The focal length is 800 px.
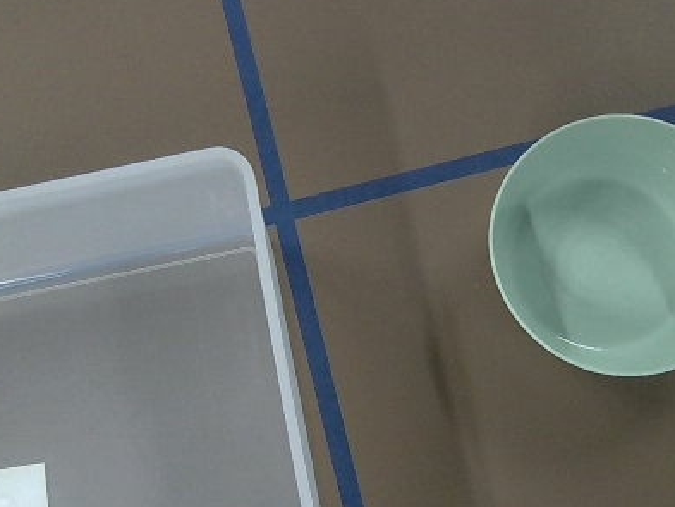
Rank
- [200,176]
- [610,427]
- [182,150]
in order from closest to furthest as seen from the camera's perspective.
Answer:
1. [200,176]
2. [610,427]
3. [182,150]

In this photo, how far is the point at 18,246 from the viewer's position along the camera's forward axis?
36.8 centimetres

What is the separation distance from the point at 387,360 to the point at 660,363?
0.421 ft

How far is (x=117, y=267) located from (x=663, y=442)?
0.935 ft

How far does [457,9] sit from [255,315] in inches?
7.63

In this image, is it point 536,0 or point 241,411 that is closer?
point 241,411

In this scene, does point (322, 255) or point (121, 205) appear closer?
point (121, 205)

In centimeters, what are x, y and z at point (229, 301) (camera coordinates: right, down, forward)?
(-5.5, 2.5, 40.5)

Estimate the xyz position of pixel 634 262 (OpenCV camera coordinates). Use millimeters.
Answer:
(149, 4, 397)

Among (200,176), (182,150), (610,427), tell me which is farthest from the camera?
(182,150)

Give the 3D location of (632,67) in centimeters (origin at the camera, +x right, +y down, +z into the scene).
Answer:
(15.4, -9.7, 42.1)

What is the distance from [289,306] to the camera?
0.404 m

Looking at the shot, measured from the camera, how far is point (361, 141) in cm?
42.0

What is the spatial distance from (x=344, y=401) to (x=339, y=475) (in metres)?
0.036

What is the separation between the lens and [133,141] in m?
0.427

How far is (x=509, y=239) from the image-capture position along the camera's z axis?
39.9 cm

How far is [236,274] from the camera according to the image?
0.408 m

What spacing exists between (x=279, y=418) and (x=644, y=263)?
0.198 m

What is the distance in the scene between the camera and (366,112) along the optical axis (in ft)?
1.387

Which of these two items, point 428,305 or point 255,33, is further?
point 255,33

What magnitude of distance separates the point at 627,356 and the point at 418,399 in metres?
0.104

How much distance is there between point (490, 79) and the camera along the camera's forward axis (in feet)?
1.389

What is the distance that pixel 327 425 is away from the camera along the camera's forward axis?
39.0cm
